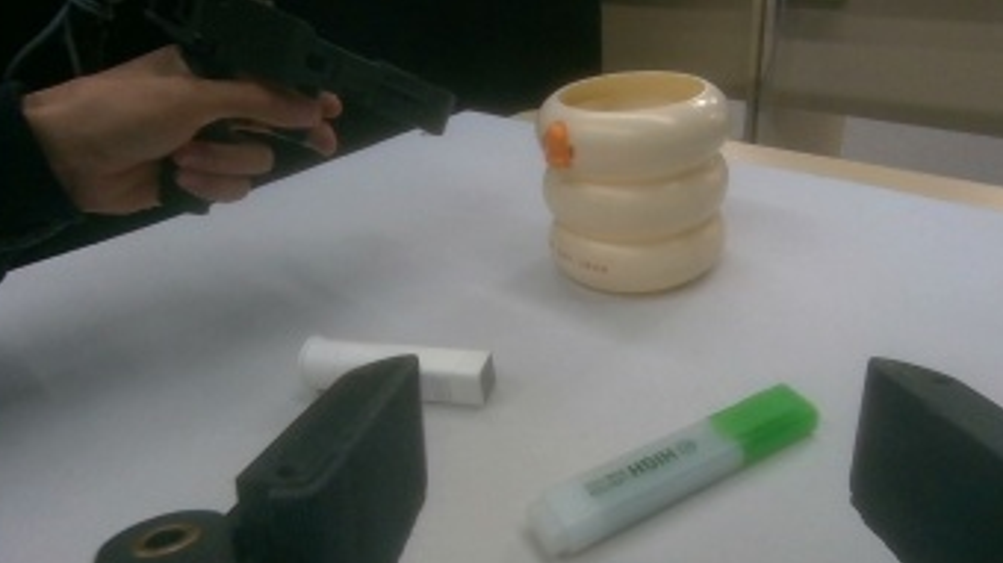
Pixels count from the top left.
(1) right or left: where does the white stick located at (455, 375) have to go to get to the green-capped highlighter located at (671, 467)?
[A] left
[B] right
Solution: [B]
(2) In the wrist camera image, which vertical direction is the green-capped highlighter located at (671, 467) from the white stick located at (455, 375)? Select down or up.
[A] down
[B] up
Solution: [A]
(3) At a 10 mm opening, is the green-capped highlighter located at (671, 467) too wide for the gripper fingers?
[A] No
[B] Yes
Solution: [B]
